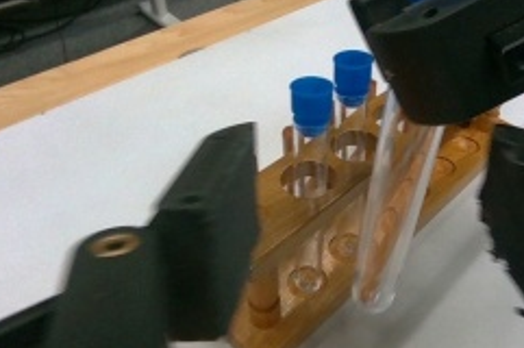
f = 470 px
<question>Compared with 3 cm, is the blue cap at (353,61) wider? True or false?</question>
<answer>False</answer>
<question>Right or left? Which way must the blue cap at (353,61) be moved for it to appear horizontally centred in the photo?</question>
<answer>Left</answer>
